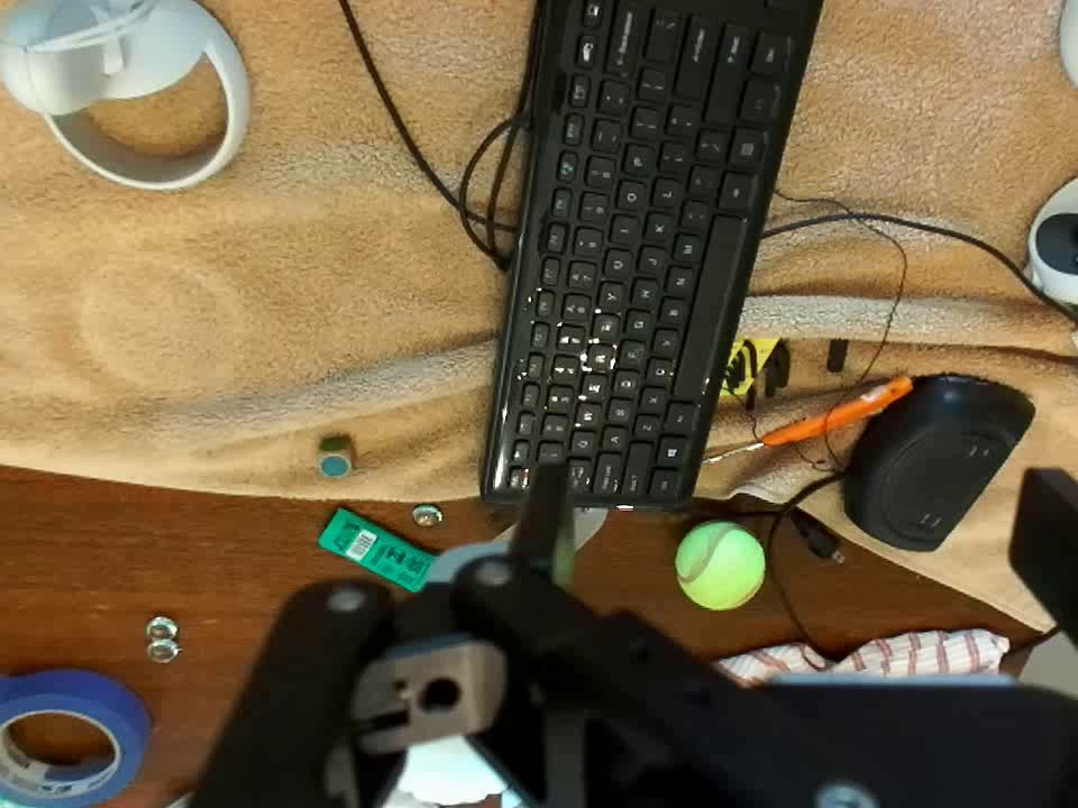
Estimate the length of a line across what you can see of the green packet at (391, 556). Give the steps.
Real size ≈ 7.5 cm
Endpoints: (328, 525), (427, 575)
Apparent size = √((427 - 328)² + (575 - 525)²) = 111 px
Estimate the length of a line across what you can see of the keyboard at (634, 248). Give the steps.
Real size ≈ 13.4 cm
Endpoints: (521, 234), (752, 263)
Apparent size = √((752 - 521)² + (263 - 234)²) = 233 px
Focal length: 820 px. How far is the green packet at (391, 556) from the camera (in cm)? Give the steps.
Distance = focal length · real size / apparent size = 820 · 7.5 / 111 = 55.4 cm
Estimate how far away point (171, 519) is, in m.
0.538
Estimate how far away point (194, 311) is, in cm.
47.1
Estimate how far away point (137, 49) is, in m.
0.352
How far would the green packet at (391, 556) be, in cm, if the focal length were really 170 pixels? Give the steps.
Distance = focal length · real size / apparent size = 170 · 7.5 / 111 = 11.5 cm
